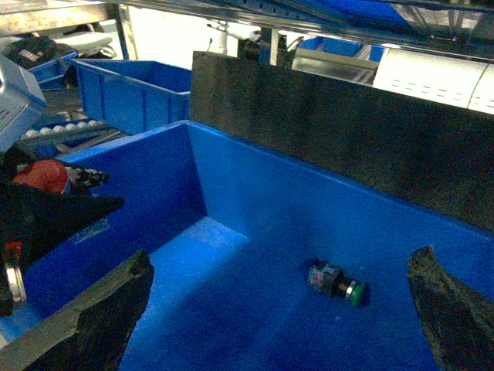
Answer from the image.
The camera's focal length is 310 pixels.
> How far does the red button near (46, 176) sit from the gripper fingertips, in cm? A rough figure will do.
21 cm.
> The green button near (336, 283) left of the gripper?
No.
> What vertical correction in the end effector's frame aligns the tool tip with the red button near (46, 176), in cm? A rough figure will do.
Down by 4 cm.
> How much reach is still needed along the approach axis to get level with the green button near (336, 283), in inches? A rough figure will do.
9 in.
